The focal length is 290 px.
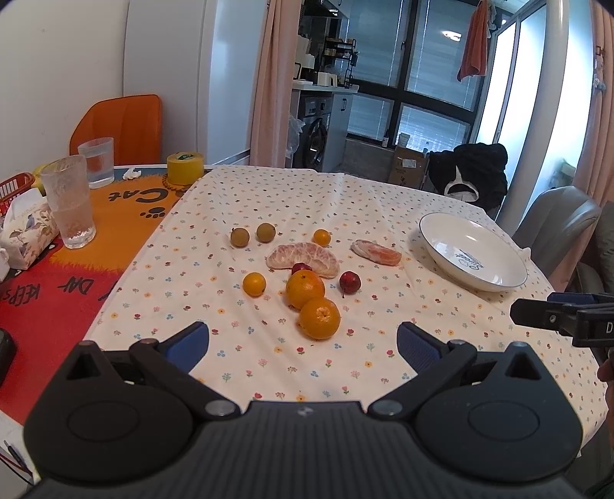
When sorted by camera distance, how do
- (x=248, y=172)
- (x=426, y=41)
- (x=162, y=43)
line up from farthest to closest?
(x=426, y=41) → (x=162, y=43) → (x=248, y=172)

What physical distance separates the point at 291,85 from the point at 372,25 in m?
1.95

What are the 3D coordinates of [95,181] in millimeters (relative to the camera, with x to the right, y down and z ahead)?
(-452, -162, 481)

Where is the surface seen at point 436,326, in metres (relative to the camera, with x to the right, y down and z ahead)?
(0.152, 0.080, 0.299)

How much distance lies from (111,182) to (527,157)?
1652mm

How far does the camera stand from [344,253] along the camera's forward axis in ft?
1.30

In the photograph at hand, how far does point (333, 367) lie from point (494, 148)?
57.85 inches

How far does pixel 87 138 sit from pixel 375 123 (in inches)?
102.83

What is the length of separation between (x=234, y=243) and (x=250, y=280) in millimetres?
91

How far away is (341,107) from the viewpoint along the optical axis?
2.28 m

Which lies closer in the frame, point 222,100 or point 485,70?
point 222,100

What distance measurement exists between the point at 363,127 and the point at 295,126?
5.047 feet

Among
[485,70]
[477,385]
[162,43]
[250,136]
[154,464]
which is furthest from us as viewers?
[485,70]

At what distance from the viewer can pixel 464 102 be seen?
2.17 meters

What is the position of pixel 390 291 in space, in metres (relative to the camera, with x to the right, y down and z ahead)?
(0.106, 0.043, 0.342)

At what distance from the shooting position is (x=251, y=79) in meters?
1.05

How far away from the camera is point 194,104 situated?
2.916 ft

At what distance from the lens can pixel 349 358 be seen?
0.837ft

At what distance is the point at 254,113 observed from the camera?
1176 mm

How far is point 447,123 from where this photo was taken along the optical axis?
2.37 meters

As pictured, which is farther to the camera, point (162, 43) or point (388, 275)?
point (162, 43)

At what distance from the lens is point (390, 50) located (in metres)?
2.21
